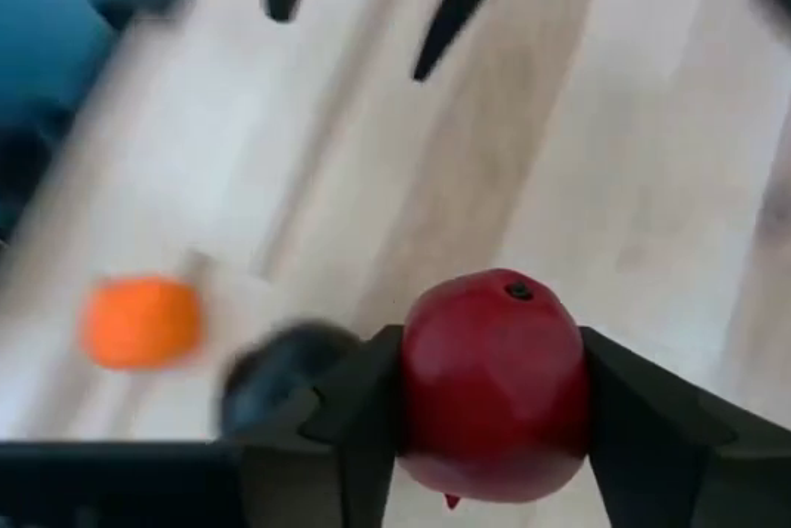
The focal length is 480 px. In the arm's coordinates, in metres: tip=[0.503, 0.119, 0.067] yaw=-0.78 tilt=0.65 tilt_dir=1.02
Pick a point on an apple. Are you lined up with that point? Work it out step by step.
Apple: pixel (496, 383)
Where the gripper would land if it went straight down: (489, 345)
Gap right in the image ~ 0.003 m
Gap up in the image ~ -0.009 m
Image right, in the arm's axes = (cos(yaw), sin(yaw)) = (cos(-0.78), sin(-0.78)) = (0.711, -0.703)
Image up, in the arm's axes = (-sin(yaw), cos(yaw)) = (0.703, 0.711)
Move = gap right * image right + gap up * image up = 0.003 * (0.711, -0.703) + (-0.009) * (0.703, 0.711) = (-0.004, -0.009) m
Target = tip + move = (0.503, 0.119) + (-0.004, -0.009) = (0.499, 0.110) m
Length of the move = sqrt((-0.004)**2 + (-0.009)**2) = 0.010 m
Lined up (within 0.02 m)? 0.010 < 0.02, so yes
